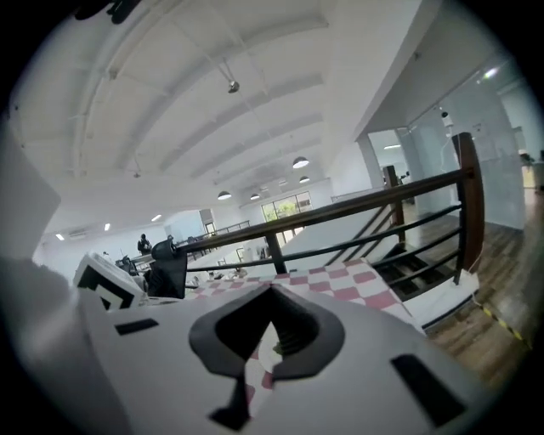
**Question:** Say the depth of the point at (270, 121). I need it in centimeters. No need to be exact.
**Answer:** roughly 316 cm

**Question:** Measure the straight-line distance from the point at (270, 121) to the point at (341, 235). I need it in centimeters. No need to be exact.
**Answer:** roughly 349 cm

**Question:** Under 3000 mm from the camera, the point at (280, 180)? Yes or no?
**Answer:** no

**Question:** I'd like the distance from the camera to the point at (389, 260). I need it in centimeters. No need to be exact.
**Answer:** roughly 58 cm

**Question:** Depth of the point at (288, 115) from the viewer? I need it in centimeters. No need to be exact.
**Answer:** roughly 303 cm

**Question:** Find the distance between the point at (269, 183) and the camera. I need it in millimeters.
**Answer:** roughly 6383 mm

